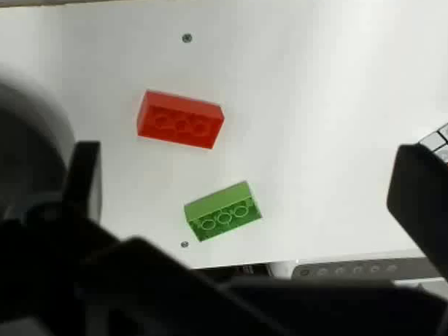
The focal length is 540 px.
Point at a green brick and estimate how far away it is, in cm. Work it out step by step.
Position in the image: (222, 210)
Endpoints: (188, 225), (254, 199)
Size in the image = √((254 - 188)² + (225 - 199)²) = 71 px
Actual size ≈ 6.6 cm
Distance from the camera = focal length × actual size / size in the image = 540 × 6.6 / 71 = 50.2 cm
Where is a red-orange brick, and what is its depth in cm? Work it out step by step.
Position in the image: (179, 119)
Endpoints: (139, 112), (221, 127)
Size in the image = √((221 - 139)² + (127 - 112)²) = 83 px
Actual size ≈ 7.0 cm
Distance from the camera = focal length × actual size / size in the image = 540 × 7.0 / 83 = 45.5 cm
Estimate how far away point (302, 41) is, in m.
0.42
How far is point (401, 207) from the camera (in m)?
0.15
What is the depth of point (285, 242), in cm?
54.6
